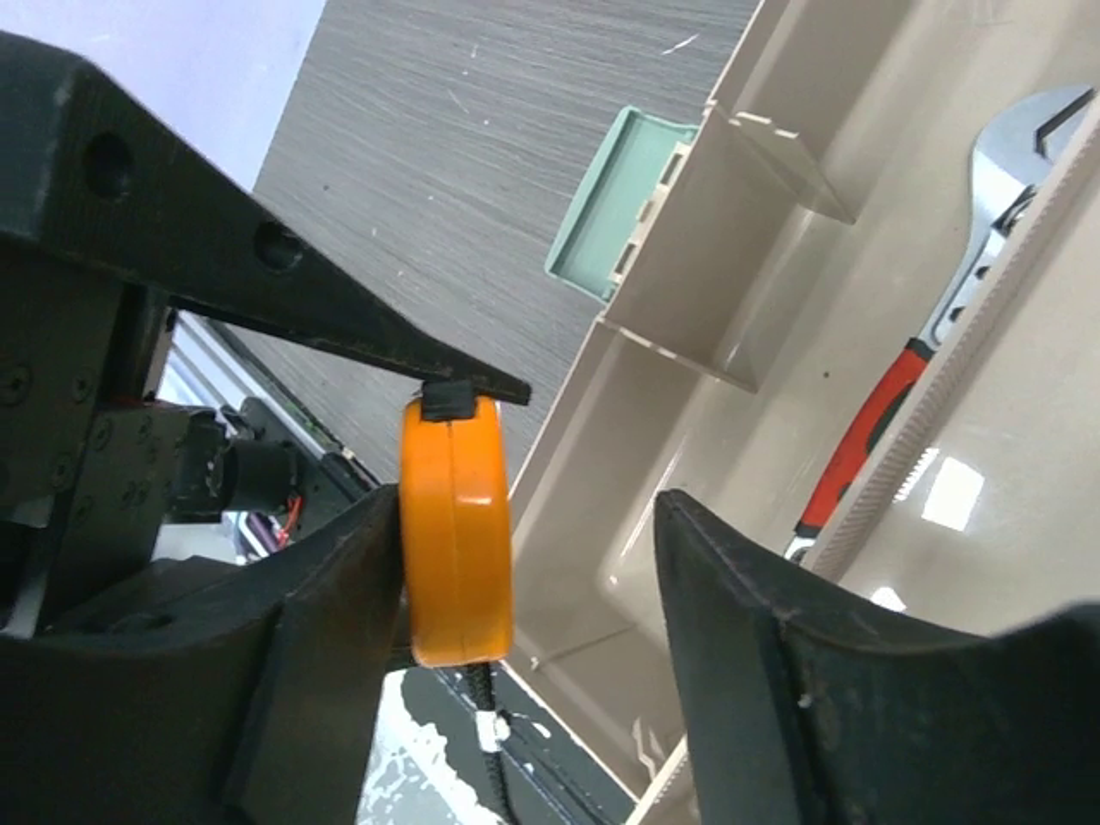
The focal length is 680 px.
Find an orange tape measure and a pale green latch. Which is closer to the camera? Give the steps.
Orange tape measure: at (456, 533), depth ≈ 12.5 cm
Pale green latch: at (619, 198), depth ≈ 32.3 cm
Compare the depths: 12.5 < 32.3
Answer: orange tape measure
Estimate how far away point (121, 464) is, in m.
0.13
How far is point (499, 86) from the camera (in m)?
0.51
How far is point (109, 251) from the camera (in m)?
0.08
